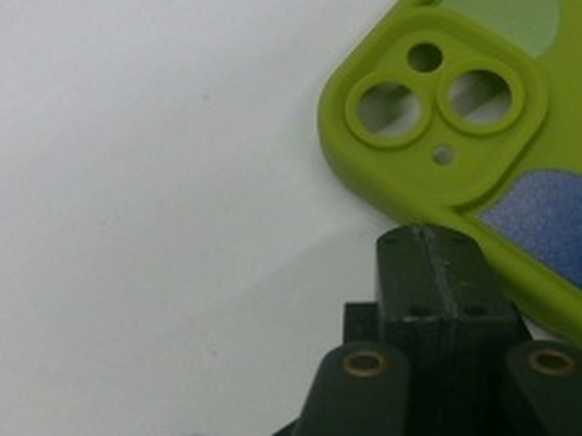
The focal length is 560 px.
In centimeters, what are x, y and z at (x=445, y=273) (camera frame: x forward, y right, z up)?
(7.8, 2.2, -0.8)

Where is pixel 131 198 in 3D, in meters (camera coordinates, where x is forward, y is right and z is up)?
(0.131, -0.035, 0.004)

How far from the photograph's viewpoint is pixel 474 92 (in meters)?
0.11

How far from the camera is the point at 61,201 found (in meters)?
0.14

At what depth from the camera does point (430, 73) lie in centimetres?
11.3

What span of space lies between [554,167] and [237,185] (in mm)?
67

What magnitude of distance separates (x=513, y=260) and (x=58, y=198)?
100 mm

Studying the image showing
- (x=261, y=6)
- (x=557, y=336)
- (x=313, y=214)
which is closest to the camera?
(x=557, y=336)

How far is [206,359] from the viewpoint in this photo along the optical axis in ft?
0.38

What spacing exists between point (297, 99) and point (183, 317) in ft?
0.18

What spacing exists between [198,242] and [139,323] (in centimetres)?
2.0

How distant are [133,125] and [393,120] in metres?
0.06

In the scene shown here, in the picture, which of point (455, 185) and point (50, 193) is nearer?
point (455, 185)

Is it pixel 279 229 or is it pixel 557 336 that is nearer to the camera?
pixel 557 336

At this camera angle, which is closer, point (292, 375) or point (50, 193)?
point (292, 375)

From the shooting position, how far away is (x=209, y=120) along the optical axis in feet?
0.44

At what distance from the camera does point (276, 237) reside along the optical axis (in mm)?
121

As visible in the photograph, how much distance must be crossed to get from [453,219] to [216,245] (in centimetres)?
5.0

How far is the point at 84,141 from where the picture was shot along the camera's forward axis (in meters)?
0.14

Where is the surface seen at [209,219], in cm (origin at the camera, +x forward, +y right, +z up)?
(12.6, -1.7, 0.0)

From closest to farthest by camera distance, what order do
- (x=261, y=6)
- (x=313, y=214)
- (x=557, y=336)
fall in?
(x=557, y=336), (x=313, y=214), (x=261, y=6)

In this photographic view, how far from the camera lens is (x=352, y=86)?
0.12 metres

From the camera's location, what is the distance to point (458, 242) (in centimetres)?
9.4
